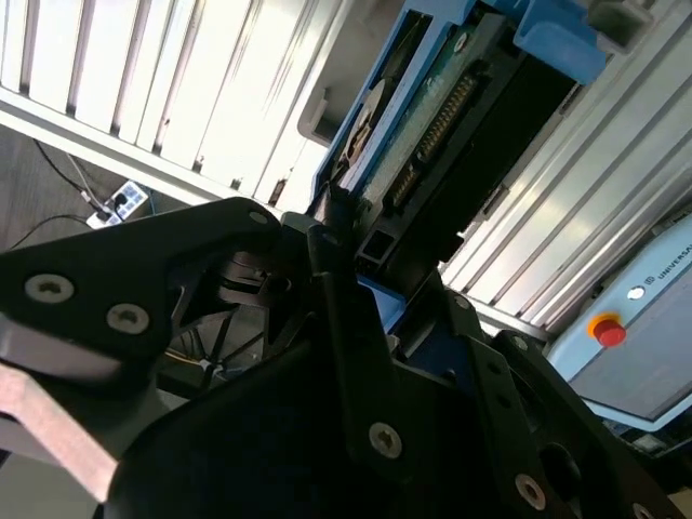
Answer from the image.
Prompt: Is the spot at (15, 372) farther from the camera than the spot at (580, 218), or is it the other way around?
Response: The spot at (580, 218).

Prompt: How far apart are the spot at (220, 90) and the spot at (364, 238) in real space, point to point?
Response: 320 millimetres.

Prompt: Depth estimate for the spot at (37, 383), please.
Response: 62 millimetres.

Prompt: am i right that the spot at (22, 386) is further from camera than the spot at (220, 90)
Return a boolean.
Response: False

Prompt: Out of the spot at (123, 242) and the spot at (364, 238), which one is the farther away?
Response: The spot at (364, 238).

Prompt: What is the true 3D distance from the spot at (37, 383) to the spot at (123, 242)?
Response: 29 millimetres.

